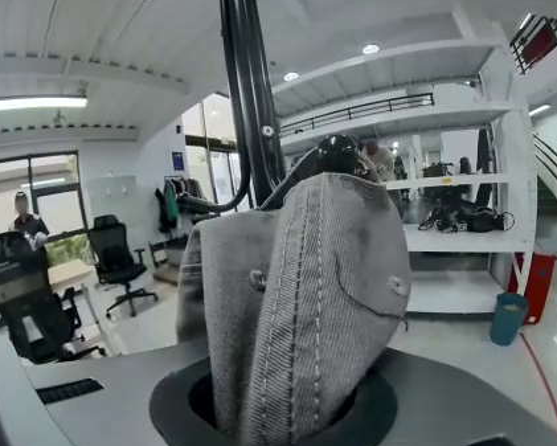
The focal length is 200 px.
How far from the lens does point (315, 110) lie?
177.7 centimetres

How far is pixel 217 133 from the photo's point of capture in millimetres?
5475

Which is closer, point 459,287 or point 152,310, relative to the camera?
point 459,287

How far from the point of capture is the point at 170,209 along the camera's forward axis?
379.1 cm

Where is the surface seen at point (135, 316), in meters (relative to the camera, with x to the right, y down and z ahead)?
(-1.635, 1.066, 1.861)

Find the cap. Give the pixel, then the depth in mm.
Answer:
[302, 287], 63 mm

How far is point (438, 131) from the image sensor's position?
50.73 inches

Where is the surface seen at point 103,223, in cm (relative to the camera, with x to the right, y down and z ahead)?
(-218.5, -1.3, 203.1)

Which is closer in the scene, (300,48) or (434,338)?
(434,338)

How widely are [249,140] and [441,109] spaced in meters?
1.356

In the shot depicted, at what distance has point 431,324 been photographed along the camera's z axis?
1.133 metres

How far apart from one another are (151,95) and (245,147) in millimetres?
3396

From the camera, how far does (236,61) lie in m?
0.188

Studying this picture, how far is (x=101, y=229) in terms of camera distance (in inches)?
78.10

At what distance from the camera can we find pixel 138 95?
230.3cm

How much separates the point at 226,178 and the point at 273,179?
6051 mm

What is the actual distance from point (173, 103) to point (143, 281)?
9.637 ft

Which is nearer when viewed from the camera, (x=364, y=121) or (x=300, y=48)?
(x=364, y=121)
